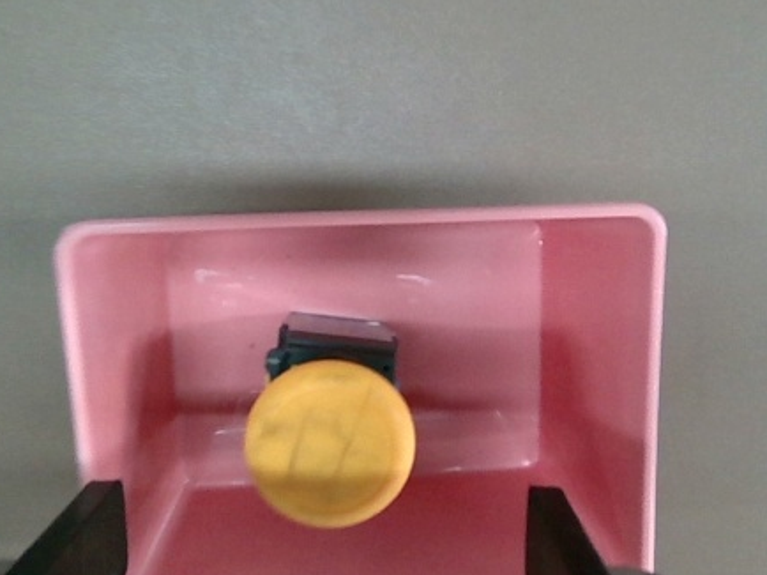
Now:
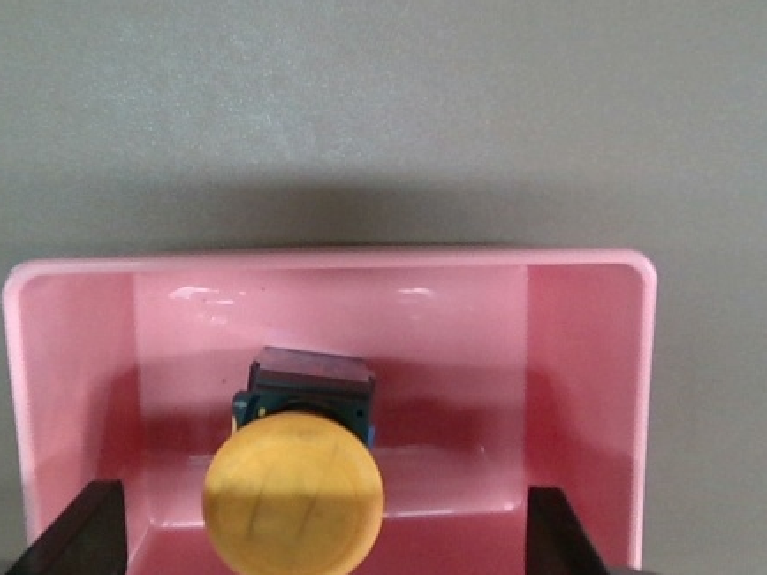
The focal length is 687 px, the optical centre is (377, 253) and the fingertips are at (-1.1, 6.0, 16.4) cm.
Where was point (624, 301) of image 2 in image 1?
[636, 257]
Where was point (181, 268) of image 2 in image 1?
[214, 229]
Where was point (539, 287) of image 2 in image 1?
[553, 246]
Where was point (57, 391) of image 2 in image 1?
[104, 348]
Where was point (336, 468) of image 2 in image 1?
[370, 410]
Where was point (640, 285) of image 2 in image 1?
[651, 240]
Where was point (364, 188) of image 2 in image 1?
[384, 159]
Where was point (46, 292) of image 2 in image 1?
[94, 253]
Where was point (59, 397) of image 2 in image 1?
[106, 353]
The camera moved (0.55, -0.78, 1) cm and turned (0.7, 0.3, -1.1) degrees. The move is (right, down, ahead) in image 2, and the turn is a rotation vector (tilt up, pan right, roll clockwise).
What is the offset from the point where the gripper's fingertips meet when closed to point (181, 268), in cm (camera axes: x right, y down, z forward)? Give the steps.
In image 1: (214, 229)
Lens distortion: small
Corrected for the turn = (214, 229) rotated by (-0.7, -0.3, 1.1) degrees = (211, 234)
Parallax in y = 234 − 268 = -34 px
Pixels from centre = 234 − 253 = -19 px
Depth = (focal length × move down − pixels from centre × move ahead) ÷ parallax = (687 × (-0.78) − (-19) × 1) ÷ (-34) = (-535.86 − (-19)) ÷ (-34) = -516.86 ÷ (-34) = 15.2 cm
Right of the camera = (x − centre x) × depth ÷ focal length = (181 − 377) × 15.2 ÷ 687 = -4.3 cm
Down from the camera = (y − centre y) × depth ÷ focal length = (268 − 253) × 15.2 ÷ 687 = 0.3 cm
Offset = (right, down, depth) − fingertips = (-4.3, 0.3, 15.2) − (-1.1, 6.0, 16.4) = (-3.2, -5.7, -1.2) cm
Between the fingers? no
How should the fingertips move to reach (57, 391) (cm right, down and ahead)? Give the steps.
In image 1: (104, 348)
Lens distortion: small
Corrected for the turn = (104, 348) rotated by (-0.7, -0.3, 1.1) degrees = (97, 351)
Parallax in x = 97 − 57 = 40 px
Pixels from centre = 97 − 377 = -280 px
Depth = (focal length × move right − pixels from centre × move ahead) ÷ parallax = (687 × 0.55 − (-280) × 1) ÷ 40 = (377.85 − (-280)) ÷ 40 = 657.85 ÷ 40 = 16.4 cm
Right of the camera = (x − centre x) × depth ÷ focal length = (57 − 377) × 16.4 ÷ 687 = -7.6 cm
Down from the camera = (y − centre y) × depth ÷ focal length = (391 − 253) × 16.4 ÷ 687 = 3.3 cm
Offset = (right, down, depth) − fingertips = (-7.6, 3.3, 16.4) − (-1.1, 6.0, 16.4) = (-6.5, -2.7, 0.0) cm
Between the fingers? no
